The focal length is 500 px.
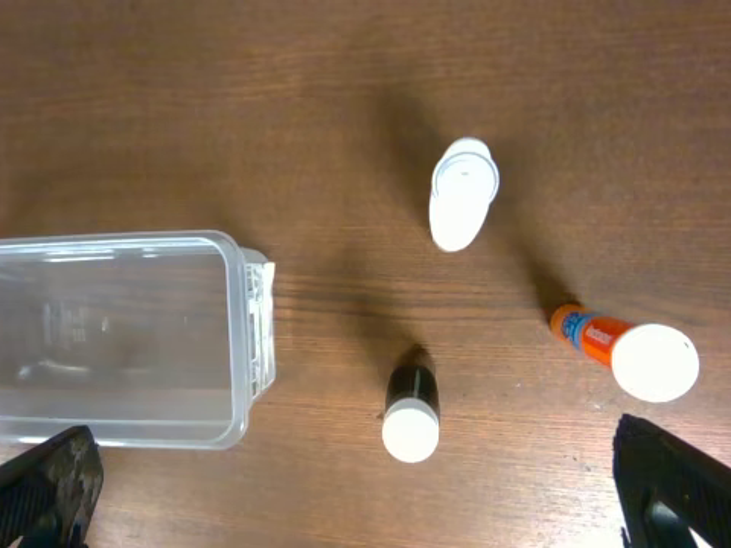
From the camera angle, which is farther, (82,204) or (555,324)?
(82,204)

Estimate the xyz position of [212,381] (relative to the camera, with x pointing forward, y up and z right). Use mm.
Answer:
(395, -87, -125)

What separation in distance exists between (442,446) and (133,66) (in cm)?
39.3

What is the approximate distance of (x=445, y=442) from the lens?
37.3 centimetres

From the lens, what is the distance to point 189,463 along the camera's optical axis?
15.76 inches

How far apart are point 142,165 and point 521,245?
1.008ft

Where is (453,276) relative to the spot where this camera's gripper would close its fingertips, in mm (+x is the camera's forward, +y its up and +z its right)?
(274, 33, 70)

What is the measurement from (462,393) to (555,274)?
109mm

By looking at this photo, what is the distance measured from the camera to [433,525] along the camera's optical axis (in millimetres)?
376

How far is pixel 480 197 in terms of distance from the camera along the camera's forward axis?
244mm

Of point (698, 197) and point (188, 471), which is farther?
point (188, 471)

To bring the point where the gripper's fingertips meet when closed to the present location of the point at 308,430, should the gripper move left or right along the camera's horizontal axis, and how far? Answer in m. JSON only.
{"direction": "left", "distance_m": 0.039}

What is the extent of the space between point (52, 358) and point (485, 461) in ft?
1.212

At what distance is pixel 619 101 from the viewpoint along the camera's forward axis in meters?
0.351

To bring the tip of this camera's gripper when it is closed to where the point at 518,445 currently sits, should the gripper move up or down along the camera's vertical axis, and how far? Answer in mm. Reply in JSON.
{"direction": "down", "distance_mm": 90}

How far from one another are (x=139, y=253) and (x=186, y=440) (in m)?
0.175

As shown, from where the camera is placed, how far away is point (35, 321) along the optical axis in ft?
1.362

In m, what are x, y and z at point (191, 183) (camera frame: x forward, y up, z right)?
(0.393, 0.074, -0.142)

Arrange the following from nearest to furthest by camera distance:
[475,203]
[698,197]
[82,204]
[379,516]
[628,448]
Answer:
[628,448], [475,203], [698,197], [379,516], [82,204]

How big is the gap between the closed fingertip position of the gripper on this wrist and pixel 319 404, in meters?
0.299

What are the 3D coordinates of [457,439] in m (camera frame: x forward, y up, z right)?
(0.371, -0.123, 0.068)

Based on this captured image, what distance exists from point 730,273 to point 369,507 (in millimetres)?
306

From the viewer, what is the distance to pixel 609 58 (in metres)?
0.352

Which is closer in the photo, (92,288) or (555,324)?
(555,324)

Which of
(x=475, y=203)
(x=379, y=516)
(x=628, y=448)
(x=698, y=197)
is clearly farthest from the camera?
(x=379, y=516)

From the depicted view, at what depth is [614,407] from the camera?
0.357 meters

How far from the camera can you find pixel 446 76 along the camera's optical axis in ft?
1.199
